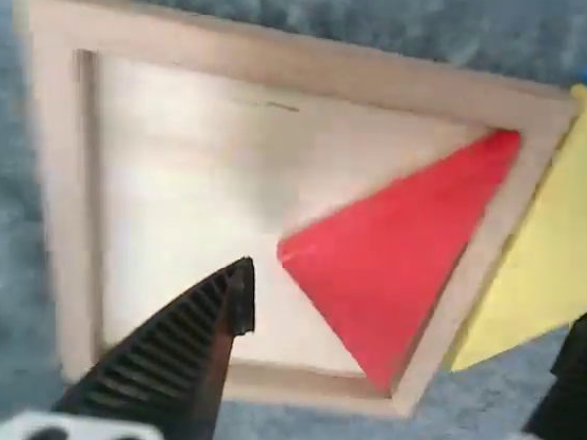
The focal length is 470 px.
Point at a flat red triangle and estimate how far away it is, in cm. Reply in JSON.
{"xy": [388, 263], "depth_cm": 13.5}
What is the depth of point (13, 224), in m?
0.14
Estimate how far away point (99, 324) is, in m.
0.15
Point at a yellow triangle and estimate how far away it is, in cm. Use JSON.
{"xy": [546, 253], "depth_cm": 13.4}
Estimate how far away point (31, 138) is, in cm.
12.2
